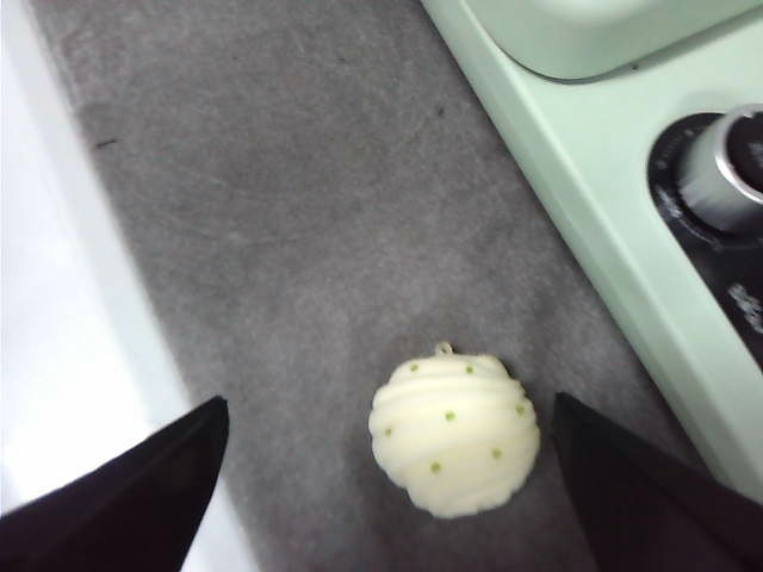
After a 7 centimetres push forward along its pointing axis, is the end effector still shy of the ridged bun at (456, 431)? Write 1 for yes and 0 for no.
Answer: 0
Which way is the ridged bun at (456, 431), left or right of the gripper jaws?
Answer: Right.
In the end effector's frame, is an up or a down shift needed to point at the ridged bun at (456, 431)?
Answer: Down.
